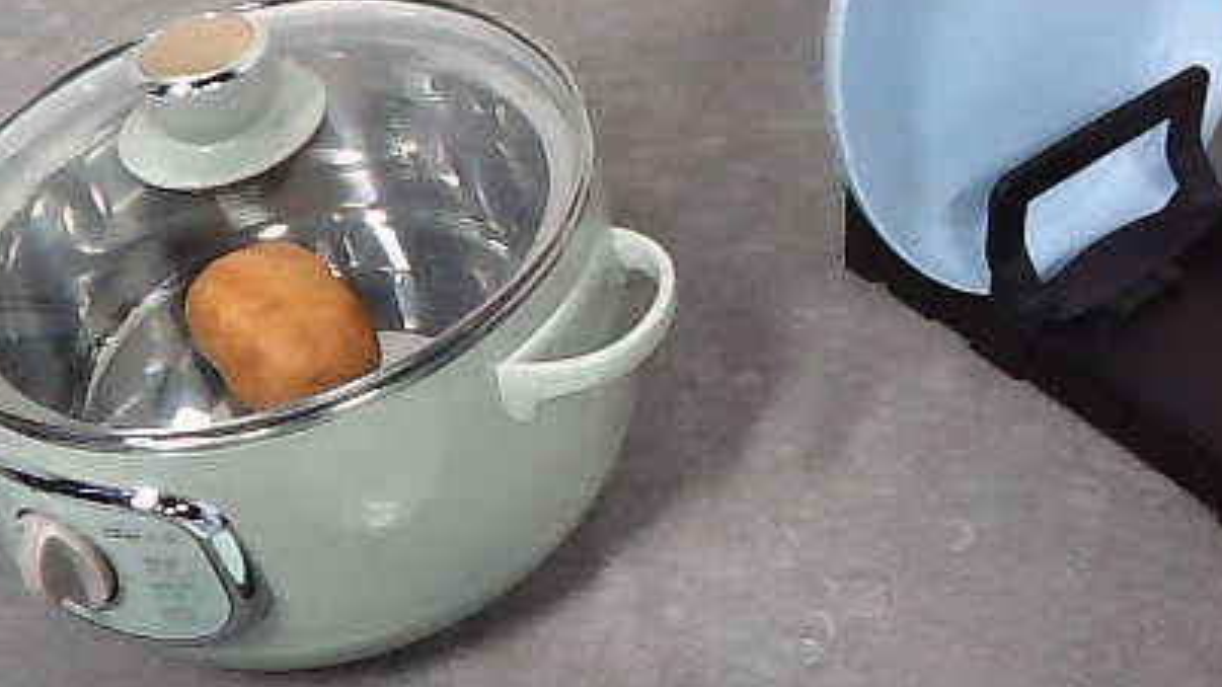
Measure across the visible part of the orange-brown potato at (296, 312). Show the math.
Actual size: about 5.9 cm
Edges: (207, 358), (348, 287)
Size in the image = sqrt((348 - 207)^2 + (358 - 287)^2) = 158 px
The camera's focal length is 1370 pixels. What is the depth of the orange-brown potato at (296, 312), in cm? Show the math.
Distance = focal length * actual size / size in the image = 1370 * 5.9 / 158 = 51.2 cm
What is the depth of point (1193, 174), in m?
0.545
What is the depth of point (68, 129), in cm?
53.2
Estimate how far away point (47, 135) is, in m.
0.530
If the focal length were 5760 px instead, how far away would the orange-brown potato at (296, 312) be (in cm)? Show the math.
Distance = focal length * actual size / size in the image = 5760 * 5.9 / 158 = 215.1 cm
